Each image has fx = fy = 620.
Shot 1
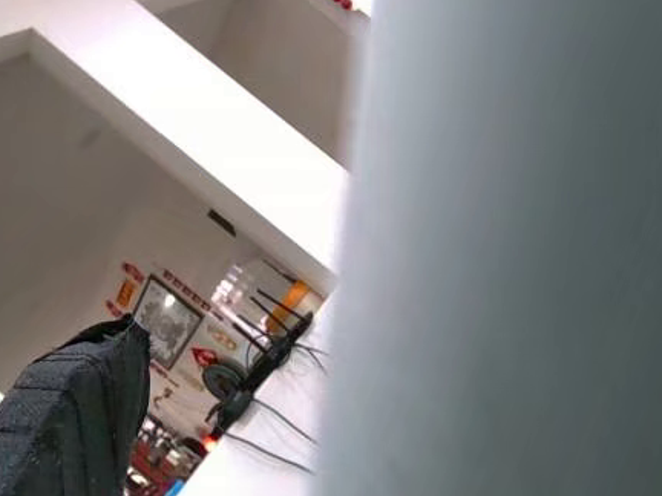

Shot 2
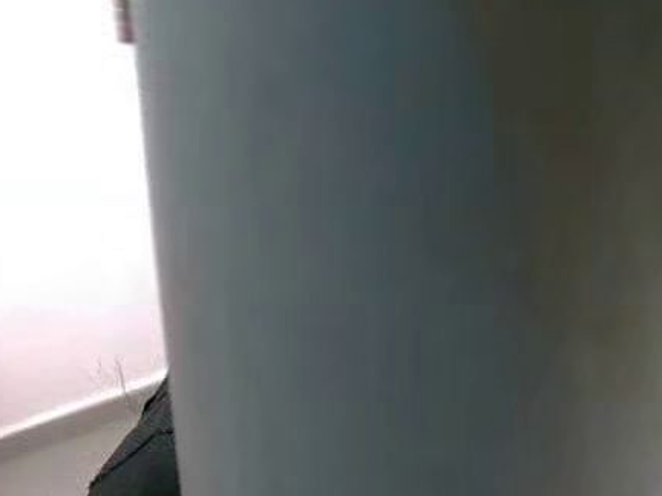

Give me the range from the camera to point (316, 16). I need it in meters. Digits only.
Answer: 0.046
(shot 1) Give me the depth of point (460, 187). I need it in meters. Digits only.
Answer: 0.109
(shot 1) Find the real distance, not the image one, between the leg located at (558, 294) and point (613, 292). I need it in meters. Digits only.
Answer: 0.008
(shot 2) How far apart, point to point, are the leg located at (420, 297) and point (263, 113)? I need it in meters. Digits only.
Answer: 0.019
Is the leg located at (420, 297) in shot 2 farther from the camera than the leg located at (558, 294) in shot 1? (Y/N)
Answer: N
